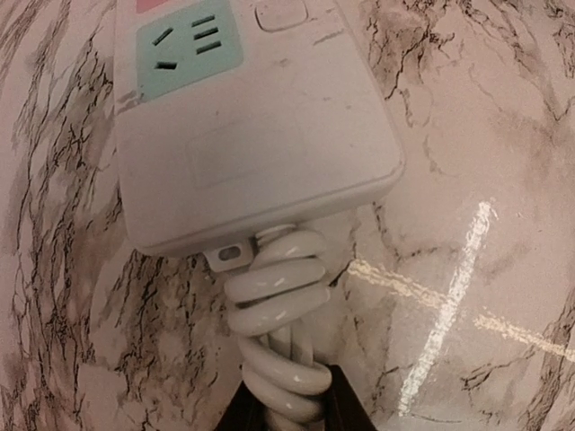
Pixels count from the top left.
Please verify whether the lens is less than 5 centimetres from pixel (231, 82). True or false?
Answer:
false
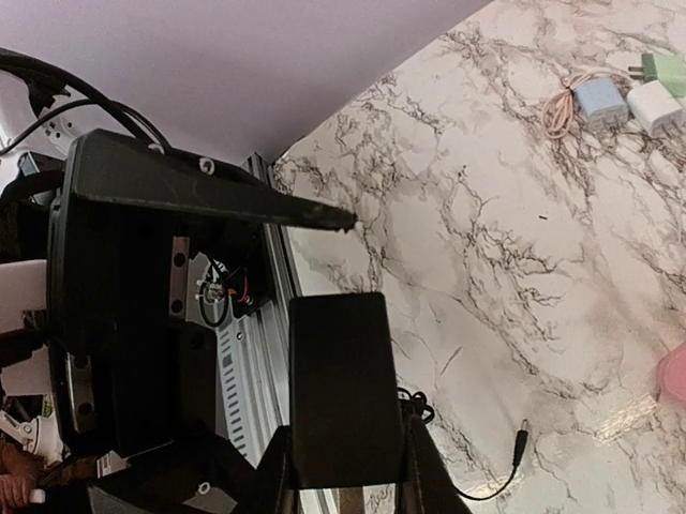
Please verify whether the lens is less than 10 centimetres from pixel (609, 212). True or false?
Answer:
false
